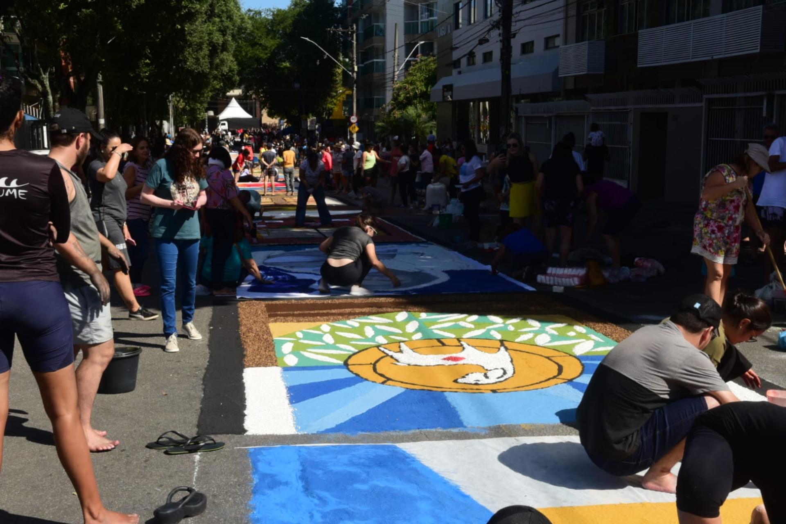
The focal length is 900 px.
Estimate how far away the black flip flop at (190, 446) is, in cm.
528.9
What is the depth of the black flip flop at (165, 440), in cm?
534.8
